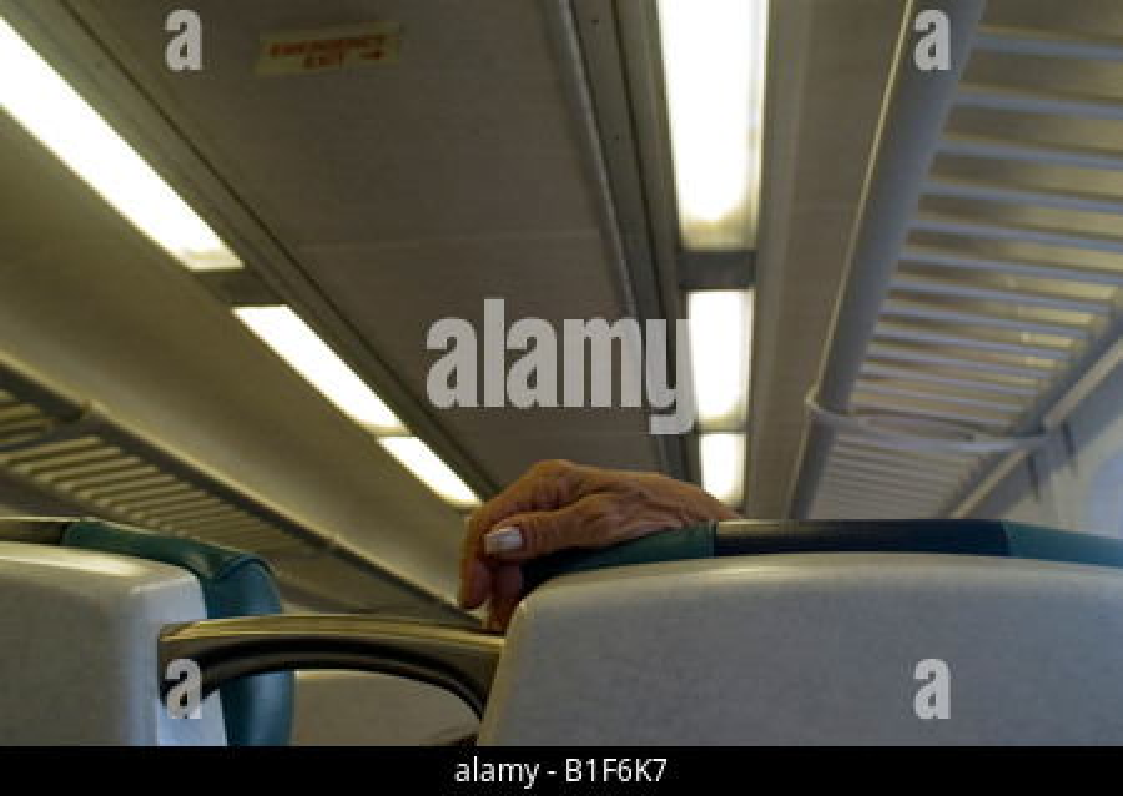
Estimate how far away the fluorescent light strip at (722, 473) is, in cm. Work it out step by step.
Opposite edges: (728, 432), (728, 504)
Physical size ≈ 34.0 cm
Size in the image = 504 - 432 = 72 px
Focal length ≈ 970 px
Distance from the camera = focal length × physical size / size in the image = 970 × 34.0 / 72 = 458.1 cm
